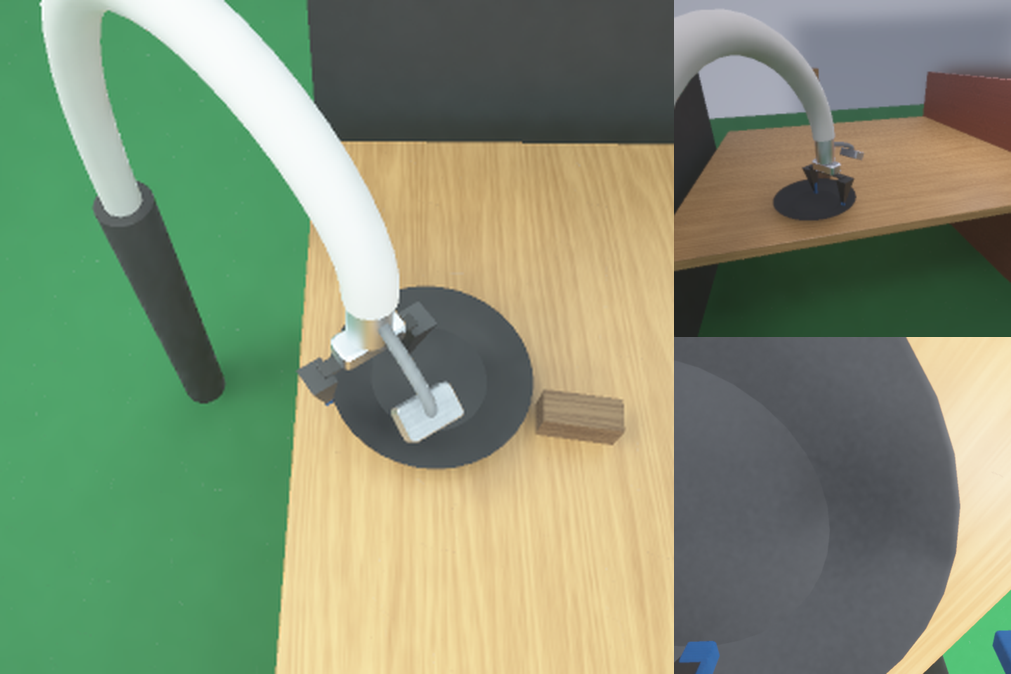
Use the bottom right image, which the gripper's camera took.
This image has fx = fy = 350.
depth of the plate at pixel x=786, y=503 6.1 in
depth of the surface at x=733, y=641 7.5 in
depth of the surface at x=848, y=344 4.5 in
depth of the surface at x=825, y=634 7.2 in
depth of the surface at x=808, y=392 5.1 in
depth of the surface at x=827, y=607 7.0 in
